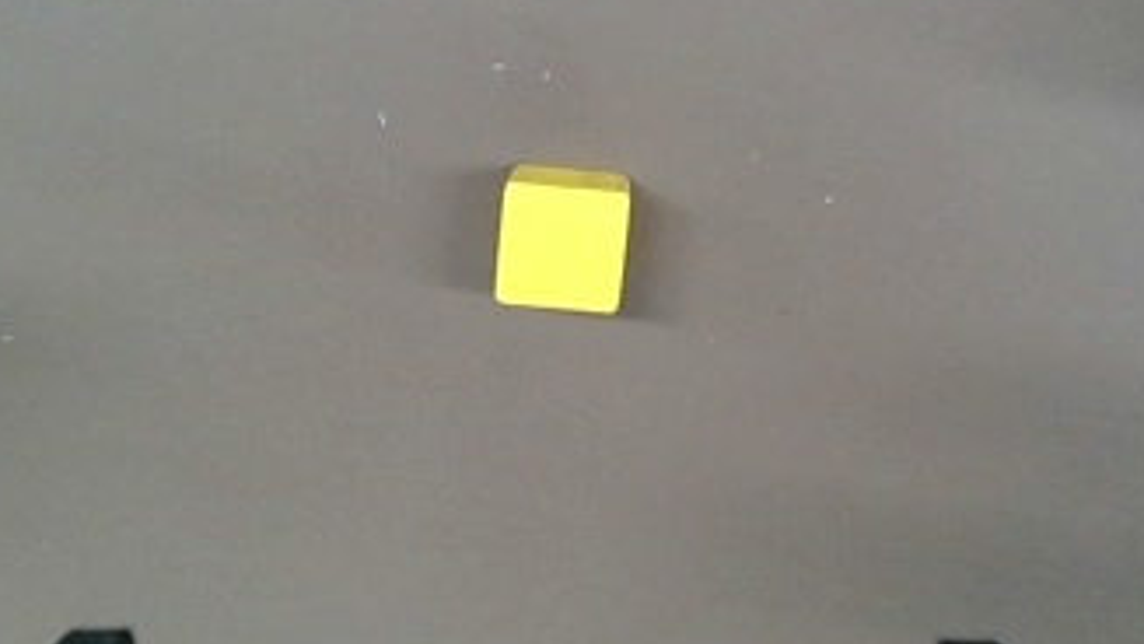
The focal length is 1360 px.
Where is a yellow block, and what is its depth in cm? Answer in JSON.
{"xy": [565, 225], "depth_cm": 53.3}
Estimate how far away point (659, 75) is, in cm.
57.2
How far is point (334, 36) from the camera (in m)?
0.569
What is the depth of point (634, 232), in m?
0.583
